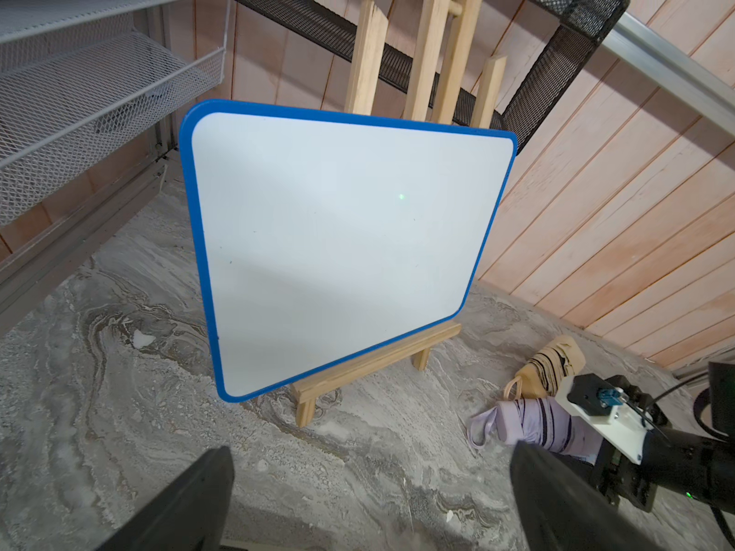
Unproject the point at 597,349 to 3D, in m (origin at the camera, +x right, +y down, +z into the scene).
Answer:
(0.463, 0.140, 0.610)

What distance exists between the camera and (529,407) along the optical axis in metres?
0.415

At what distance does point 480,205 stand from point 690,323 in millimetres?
622

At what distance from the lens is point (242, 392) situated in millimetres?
252

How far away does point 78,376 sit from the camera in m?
0.290

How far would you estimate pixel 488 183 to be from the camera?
0.304m

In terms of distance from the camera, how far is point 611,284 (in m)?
0.577

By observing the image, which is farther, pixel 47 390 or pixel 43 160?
pixel 47 390

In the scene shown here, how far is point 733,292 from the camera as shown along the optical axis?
0.542m

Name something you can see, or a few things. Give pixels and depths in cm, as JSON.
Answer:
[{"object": "tan umbrella", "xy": [550, 360], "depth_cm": 47.7}]

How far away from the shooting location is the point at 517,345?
0.528 m

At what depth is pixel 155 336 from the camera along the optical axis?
33.3 centimetres

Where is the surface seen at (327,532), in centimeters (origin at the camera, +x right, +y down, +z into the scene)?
(-3.8, 23.0, 29.0)

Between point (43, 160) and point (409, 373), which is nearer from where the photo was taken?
point (43, 160)

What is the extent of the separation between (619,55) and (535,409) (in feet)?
1.335

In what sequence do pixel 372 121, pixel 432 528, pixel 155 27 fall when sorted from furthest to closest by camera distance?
pixel 155 27 > pixel 432 528 > pixel 372 121

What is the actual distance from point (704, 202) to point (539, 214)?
0.225m

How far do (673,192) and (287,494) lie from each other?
64.2 cm
